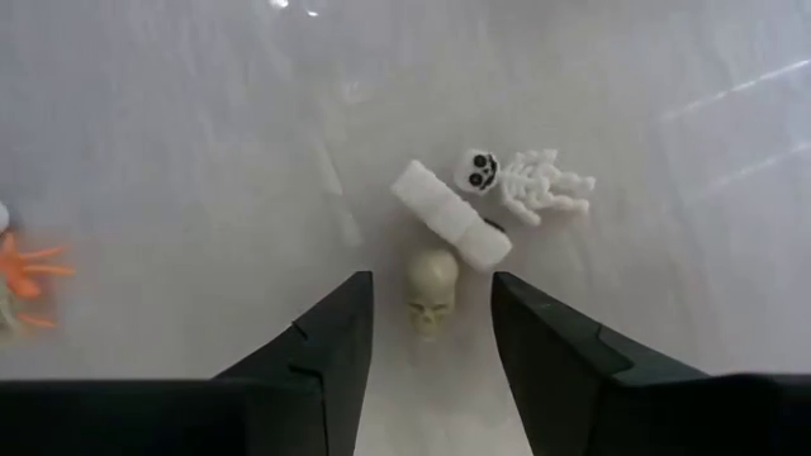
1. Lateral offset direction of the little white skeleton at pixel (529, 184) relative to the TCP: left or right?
right
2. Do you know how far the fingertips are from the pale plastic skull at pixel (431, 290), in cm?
0.5 centimeters
